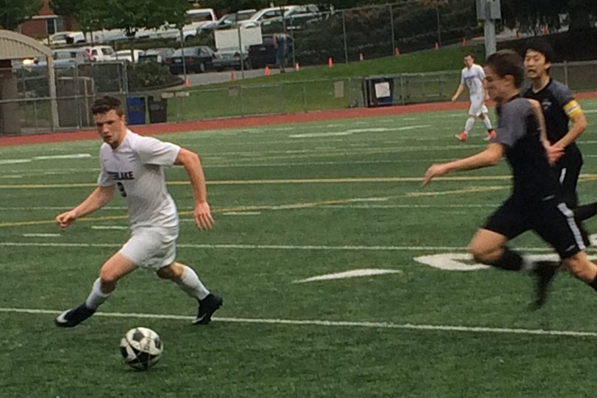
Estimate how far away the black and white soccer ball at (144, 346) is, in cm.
828.9
